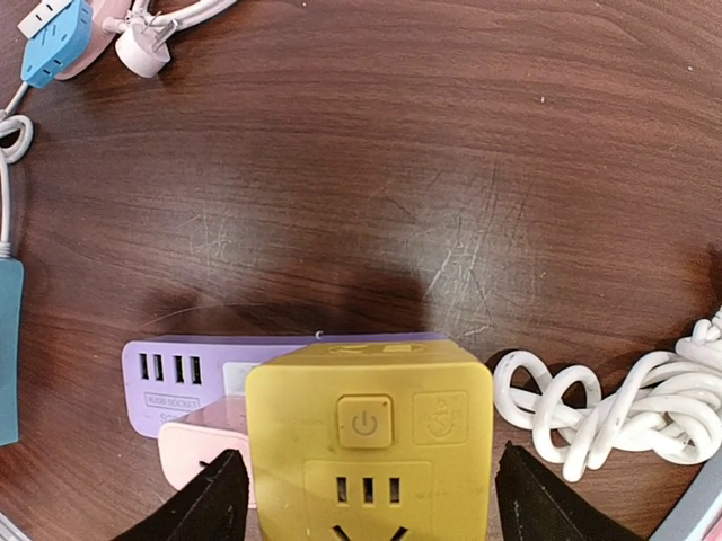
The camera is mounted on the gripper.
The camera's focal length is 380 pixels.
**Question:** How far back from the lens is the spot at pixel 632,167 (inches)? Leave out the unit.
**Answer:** 6.3

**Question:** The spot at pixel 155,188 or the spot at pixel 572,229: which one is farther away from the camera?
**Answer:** spot at pixel 155,188

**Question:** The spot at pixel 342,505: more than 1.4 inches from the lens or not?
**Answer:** yes

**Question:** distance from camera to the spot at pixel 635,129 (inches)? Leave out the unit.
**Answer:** 6.3

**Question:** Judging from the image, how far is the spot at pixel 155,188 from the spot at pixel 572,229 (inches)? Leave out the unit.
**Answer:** 8.9

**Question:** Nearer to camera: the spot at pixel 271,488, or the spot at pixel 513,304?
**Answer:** spot at pixel 271,488

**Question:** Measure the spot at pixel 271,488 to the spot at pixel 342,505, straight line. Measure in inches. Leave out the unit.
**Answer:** 0.7

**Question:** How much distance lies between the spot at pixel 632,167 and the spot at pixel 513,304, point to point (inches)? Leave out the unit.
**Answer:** 3.9

